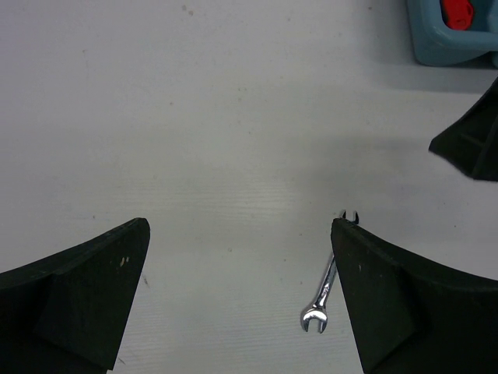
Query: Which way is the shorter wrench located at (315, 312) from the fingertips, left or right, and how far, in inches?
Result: Approximately 3.1 inches right.
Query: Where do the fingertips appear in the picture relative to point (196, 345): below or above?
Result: The fingertips appear above point (196, 345) in the picture.
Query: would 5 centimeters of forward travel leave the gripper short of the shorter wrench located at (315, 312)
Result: no
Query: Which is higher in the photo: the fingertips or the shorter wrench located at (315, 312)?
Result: The fingertips are higher in the photo.
